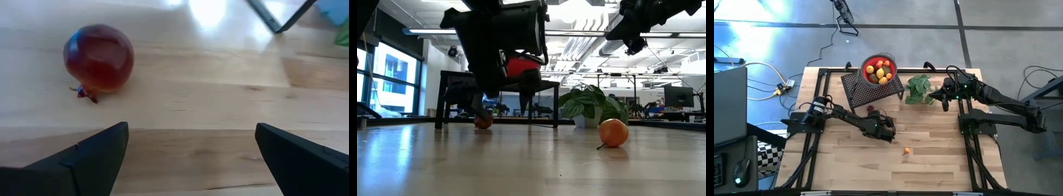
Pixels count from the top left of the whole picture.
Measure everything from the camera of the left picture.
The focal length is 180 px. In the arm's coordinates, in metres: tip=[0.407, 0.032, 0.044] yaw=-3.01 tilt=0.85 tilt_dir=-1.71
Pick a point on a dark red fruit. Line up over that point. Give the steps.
Dark red fruit: at (98, 56)
Spot straight below the gripper: (176, 142)
Offset right in the image ≈ -0.062 m
Offset up in the image ≈ 0.043 m
Image right, in the arm's axes = (cos(yaw), sin(yaw)) = (cos(-3.01), sin(-3.01)) = (-0.991, -0.131)
Image up, in the arm's axes = (-sin(yaw), cos(yaw)) = (0.131, -0.991)
Move = offset right × image right + offset up × image up = -0.062 × (-0.991, -0.131) + 0.043 × (0.131, -0.991) = (0.067, -0.034) m
Goal = tip + move = (0.407, 0.032) + (0.067, -0.034) = (0.474, -0.002) m
Length of the move = √(0.067² + (-0.034)²) = 0.075 m
Lined up already (within 0.02 m)? 0.075 ≥ 0.02, so no
